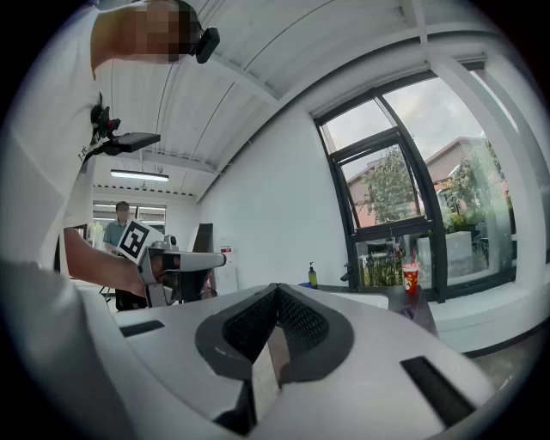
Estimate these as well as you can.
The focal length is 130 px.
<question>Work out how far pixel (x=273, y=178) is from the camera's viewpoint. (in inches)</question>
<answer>57.9 inches</answer>
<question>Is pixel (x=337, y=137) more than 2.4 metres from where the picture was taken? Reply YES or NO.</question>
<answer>NO</answer>
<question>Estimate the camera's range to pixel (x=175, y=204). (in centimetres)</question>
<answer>314.2 centimetres</answer>
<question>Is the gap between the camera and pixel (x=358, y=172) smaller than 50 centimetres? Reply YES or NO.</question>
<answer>NO</answer>
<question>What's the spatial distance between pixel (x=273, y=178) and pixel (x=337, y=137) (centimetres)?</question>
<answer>89.7 centimetres</answer>
